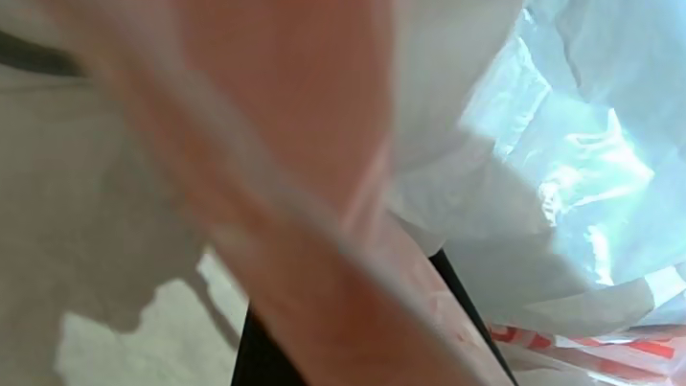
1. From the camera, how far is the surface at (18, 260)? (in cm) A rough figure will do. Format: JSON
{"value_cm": 39}
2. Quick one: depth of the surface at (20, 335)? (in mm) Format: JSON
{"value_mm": 409}
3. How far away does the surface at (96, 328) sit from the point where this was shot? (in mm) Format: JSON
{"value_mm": 413}
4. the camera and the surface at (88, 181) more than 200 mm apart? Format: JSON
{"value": true}
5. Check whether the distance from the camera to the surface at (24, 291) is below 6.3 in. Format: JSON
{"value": false}
